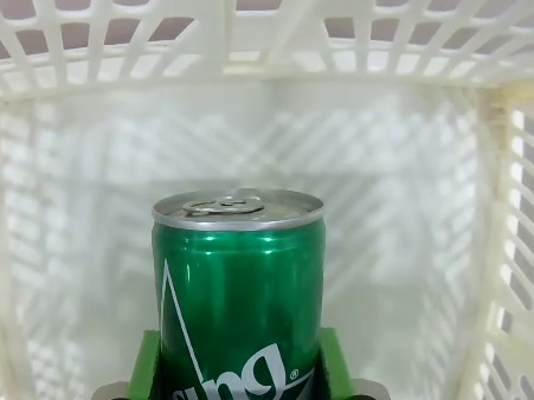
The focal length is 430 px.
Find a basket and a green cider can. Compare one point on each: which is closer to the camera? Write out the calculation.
Basket: at (29, 89), depth ≈ 14.7 cm
Green cider can: at (239, 251), depth ≈ 10.7 cm
Comparison: 10.7 < 14.7
Closer: green cider can
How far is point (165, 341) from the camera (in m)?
0.123
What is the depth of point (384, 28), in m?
0.090
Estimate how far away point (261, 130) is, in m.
0.165
